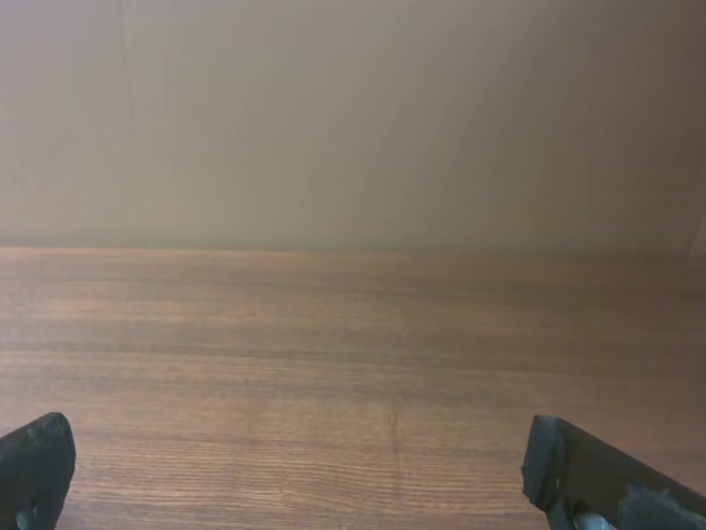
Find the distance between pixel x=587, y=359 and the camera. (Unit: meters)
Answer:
Pixel x=587, y=359 sits about 0.451 m away.
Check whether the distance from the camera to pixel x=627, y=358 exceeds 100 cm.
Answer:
No.
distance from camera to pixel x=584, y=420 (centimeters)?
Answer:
37.9 cm.
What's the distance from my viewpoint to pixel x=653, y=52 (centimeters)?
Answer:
The camera is 57.6 cm from pixel x=653, y=52.
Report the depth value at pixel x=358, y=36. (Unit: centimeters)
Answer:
The depth is 54.3 cm.
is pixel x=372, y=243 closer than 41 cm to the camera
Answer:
No.
